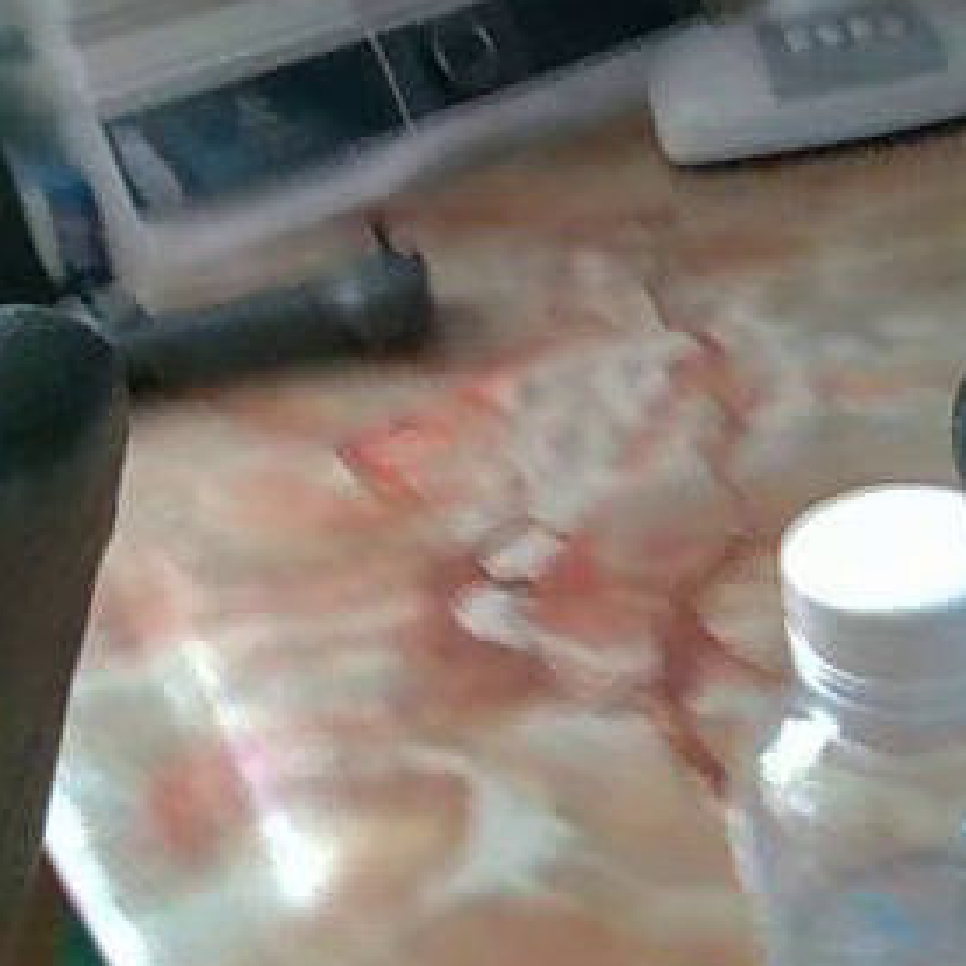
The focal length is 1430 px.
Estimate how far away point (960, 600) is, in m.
0.164
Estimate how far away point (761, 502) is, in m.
0.457
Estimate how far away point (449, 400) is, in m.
0.592
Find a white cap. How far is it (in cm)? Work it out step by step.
Position in the image: (901, 631)
Edge pixels: (851, 492), (927, 721)
Span in the image = sqrt((927 - 851)**2 + (721 - 492)**2) = 241 px
True span ~ 3.0 cm
Distance from the camera = focal length * true span / span in the image = 1430 * 3.0 / 241 = 17.8 cm
